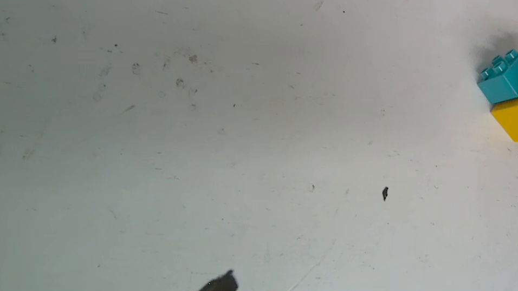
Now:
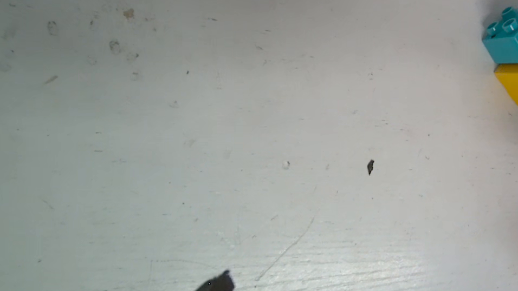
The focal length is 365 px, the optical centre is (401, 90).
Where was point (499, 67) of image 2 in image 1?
[494, 106]
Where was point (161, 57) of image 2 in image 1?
[214, 92]
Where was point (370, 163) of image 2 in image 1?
[385, 190]
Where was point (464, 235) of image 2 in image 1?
[476, 265]
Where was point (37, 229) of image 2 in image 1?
[101, 236]
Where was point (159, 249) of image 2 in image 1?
[199, 262]
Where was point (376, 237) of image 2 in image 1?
[392, 262]
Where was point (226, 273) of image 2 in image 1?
[255, 290]
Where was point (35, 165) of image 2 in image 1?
[107, 179]
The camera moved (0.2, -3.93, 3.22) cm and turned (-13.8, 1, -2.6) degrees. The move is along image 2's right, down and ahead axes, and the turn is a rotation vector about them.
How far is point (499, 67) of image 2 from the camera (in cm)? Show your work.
Same point in image 1: (494, 106)
Lens distortion: small
Without the rotation = (494, 106) rotated by (13.8, -1, 2.6) degrees = (490, 21)
Shift in y = 21 - 67 = -46 px
Pixels from centre = 21 - 90 = -69 px
Depth = (focal length · move down - pixels from centre · move ahead) / shift = (365 · (-3.93) - (-69) · 3.22) / (-46) = (-1434.45 - (-222.18)) / (-46) = -1212.27 / (-46) = 26.4 cm
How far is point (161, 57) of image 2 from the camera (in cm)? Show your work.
Same point in image 1: (214, 92)
Lens distortion: small
Without the rotation = (214, 92) rotated by (13.8, -1, 2.6) degrees = (202, -7)
Shift in y = -7 - 57 = -64 px
Pixels from centre = -7 - 90 = -97 px
Depth = (focal length · move down - pixels from centre · move ahead) / shift = (365 · (-3.93) - (-97) · 3.22) / (-64) = (-1434.45 - (-312.34)) / (-64) = -1122.11 / (-64) = 17.5 cm
